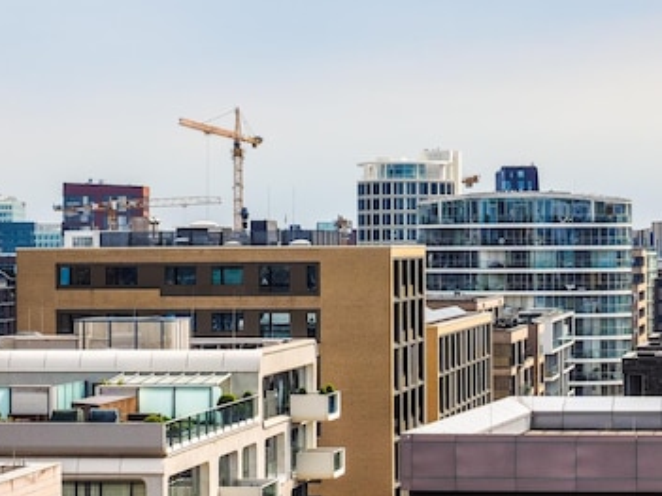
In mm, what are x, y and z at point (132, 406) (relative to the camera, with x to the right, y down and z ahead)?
(-7589, 6077, 78379)

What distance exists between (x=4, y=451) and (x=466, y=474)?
93.3 ft

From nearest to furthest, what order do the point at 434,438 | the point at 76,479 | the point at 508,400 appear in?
1. the point at 434,438
2. the point at 508,400
3. the point at 76,479

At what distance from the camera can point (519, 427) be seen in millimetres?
57074

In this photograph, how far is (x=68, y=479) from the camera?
72010mm

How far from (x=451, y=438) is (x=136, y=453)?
2542cm

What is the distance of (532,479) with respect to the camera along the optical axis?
160ft

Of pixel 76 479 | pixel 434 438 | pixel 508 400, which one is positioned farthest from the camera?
pixel 76 479

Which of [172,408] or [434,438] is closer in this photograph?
[434,438]

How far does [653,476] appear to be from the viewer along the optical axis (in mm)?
48415

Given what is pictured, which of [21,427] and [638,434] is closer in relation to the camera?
[638,434]

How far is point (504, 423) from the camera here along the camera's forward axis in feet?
183

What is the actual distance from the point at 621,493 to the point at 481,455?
3.46 meters

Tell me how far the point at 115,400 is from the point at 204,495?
17.1 feet

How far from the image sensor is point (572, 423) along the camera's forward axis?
58612mm

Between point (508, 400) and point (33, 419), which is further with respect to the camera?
point (33, 419)

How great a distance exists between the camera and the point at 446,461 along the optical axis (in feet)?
161

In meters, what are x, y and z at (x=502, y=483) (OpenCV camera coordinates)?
(4.13, 5.68, 48.94)

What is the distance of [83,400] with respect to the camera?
77.3 meters

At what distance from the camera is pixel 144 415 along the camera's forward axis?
7735 centimetres

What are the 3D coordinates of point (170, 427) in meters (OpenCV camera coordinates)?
(-5.80, 6.49, 73.93)

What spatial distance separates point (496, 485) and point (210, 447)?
31222 millimetres

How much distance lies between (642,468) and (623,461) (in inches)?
19.0
